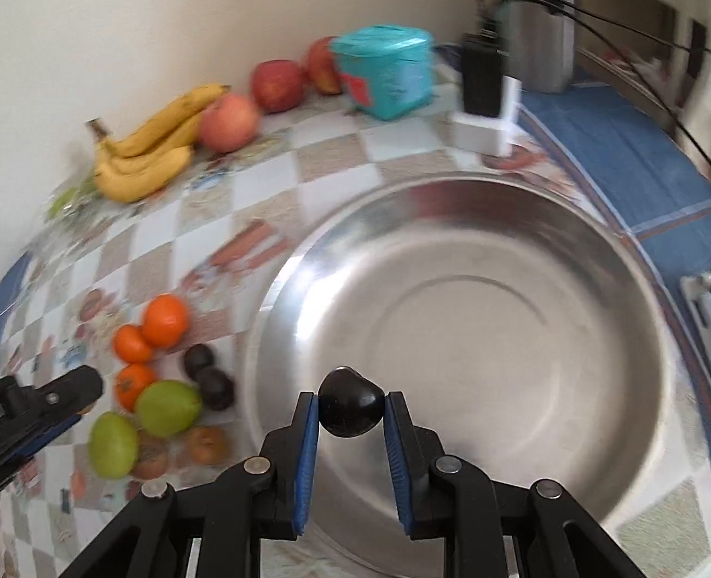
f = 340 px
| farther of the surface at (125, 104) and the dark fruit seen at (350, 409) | The surface at (125, 104). |
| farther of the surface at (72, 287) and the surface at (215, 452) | The surface at (72, 287). |
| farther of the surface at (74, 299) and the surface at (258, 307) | The surface at (74, 299). |
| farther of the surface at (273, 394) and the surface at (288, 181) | The surface at (288, 181). |
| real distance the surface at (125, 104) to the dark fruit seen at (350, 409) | 533 mm. |
